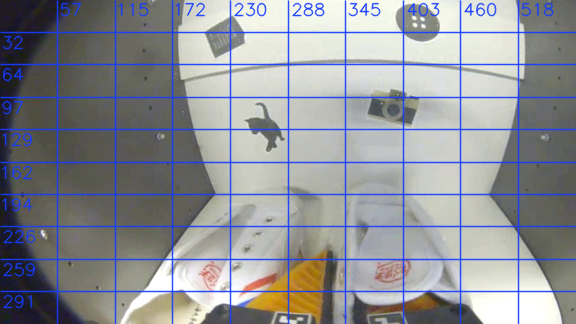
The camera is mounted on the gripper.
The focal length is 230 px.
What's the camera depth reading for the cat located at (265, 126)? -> 22.2 cm.
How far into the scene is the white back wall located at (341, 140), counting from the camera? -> Approximately 20.9 cm.
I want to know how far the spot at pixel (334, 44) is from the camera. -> Looks like 16.7 cm.
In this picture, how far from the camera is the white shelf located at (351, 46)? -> Roughly 16.4 cm from the viewpoint.
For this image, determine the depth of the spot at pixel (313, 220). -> Depth: 23.0 cm.
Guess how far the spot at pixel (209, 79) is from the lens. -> I'd say 21.0 cm.
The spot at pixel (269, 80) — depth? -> Approximately 19.7 cm.
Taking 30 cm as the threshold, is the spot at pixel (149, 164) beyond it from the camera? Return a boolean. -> False
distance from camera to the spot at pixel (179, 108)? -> The depth is 22.0 cm.
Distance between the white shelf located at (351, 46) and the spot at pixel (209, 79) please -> Estimated: 13.9 cm.
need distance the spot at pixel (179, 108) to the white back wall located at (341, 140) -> 17.2 cm
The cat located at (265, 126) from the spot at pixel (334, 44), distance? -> That's roughly 10.9 cm.
